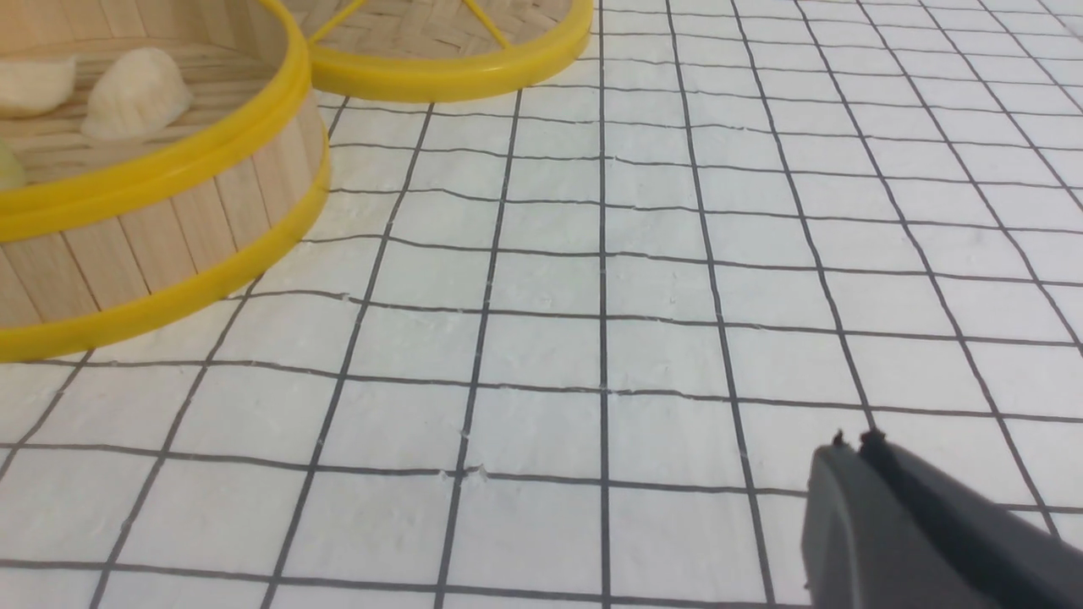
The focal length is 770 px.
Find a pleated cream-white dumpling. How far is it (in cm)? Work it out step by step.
Location: (140, 96)
Edges: (84, 121), (180, 73)
Apparent size = sqrt((180 - 84)^2 + (121 - 73)^2) = 107 px
Actual size ≈ 4.7 cm
Distance = focal length * actual size / apparent size = 770 * 4.7 / 107 = 33.8 cm
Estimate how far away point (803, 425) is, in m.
0.274
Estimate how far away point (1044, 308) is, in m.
0.327
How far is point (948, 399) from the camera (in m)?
0.286
